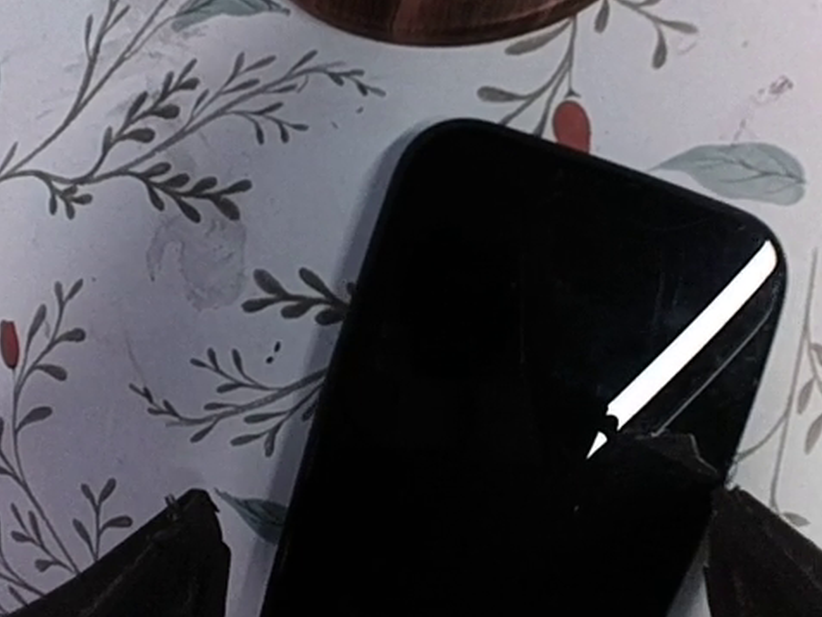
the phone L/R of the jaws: right
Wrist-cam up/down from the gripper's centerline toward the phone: up
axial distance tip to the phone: 1.4 cm
